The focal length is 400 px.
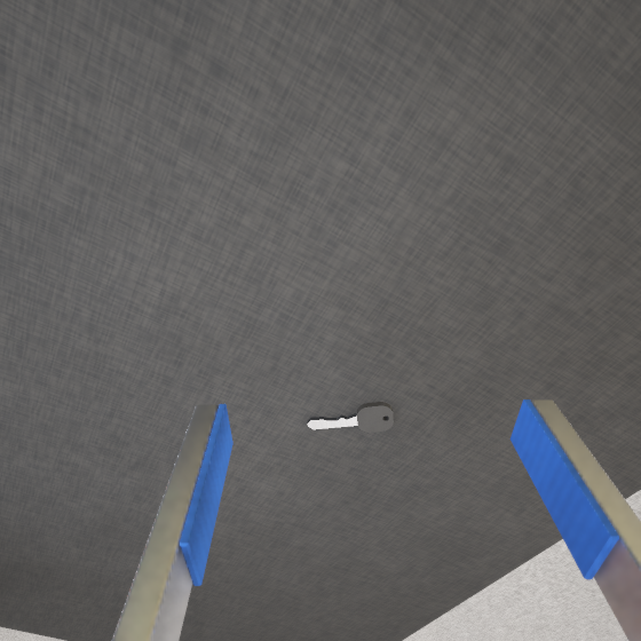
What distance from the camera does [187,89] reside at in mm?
153

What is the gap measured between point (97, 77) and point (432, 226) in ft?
0.476

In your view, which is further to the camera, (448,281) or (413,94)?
(448,281)

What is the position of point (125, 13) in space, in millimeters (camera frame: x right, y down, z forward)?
(-68, -107, 141)

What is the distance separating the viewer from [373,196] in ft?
0.572

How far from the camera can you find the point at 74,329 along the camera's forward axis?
0.694 ft

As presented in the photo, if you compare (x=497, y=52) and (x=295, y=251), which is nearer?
(x=497, y=52)

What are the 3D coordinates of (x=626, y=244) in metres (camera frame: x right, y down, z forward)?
(0.140, -0.035, 0.185)

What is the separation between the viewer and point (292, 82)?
0.152 meters

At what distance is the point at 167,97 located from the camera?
0.508ft

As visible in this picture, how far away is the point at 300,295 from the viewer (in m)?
0.200

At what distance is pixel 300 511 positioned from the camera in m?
0.295

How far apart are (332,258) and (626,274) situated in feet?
0.463

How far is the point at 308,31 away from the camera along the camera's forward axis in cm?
14.4

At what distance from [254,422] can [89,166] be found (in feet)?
0.523

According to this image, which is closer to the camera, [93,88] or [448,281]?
[93,88]

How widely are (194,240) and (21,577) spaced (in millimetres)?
364
